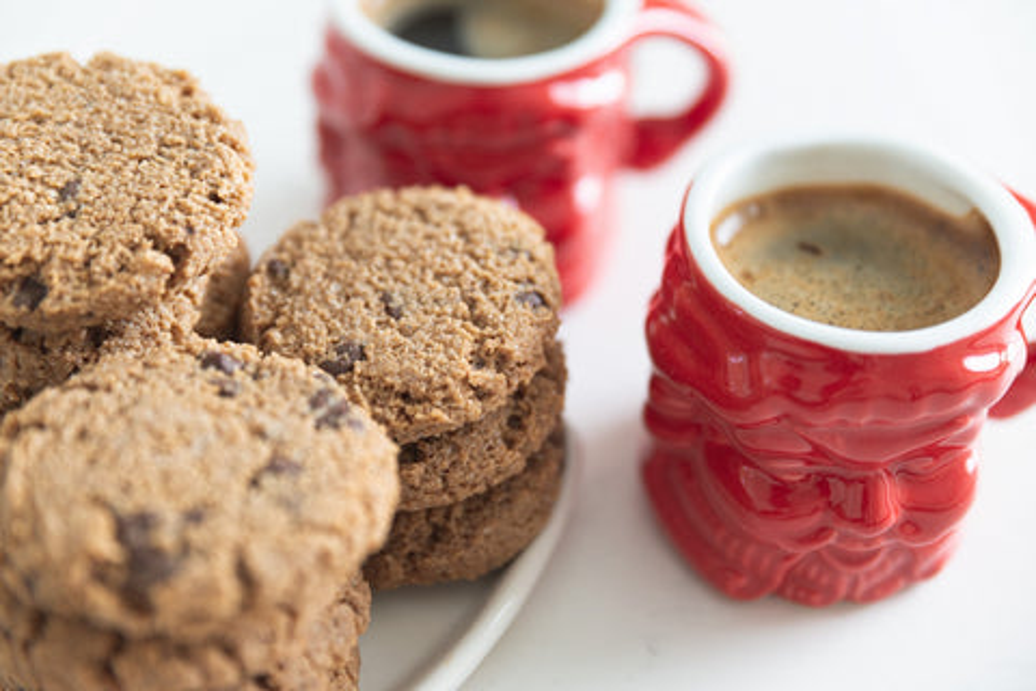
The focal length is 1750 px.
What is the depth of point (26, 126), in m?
0.313
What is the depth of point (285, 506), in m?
0.274
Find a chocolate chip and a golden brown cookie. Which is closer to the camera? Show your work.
Chocolate chip: at (143, 558), depth ≈ 26.8 cm
Golden brown cookie: at (411, 303), depth ≈ 32.0 cm
Depths: 26.8 < 32.0
Answer: chocolate chip
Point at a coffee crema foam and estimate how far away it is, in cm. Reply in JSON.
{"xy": [857, 255], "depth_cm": 34.5}
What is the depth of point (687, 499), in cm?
34.6
